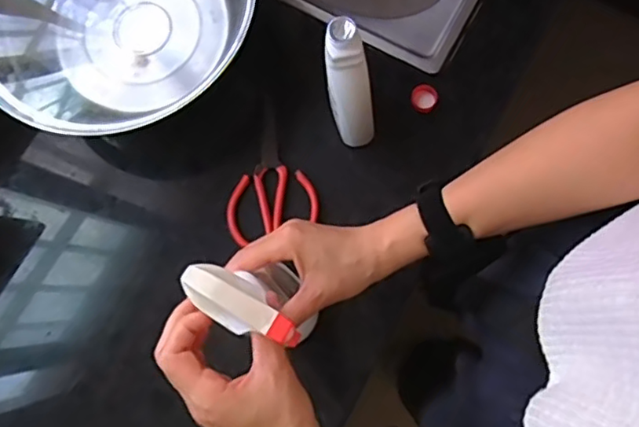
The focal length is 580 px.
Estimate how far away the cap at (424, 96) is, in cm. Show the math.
Edges: (424, 83), (424, 114)
True span ≈ 3.7 cm
Span in pixels = 114 − 83 = 31 px
Depth = focal length × true span ÷ span in pixels = 580 × 3.7 ÷ 31 = 69.2 cm
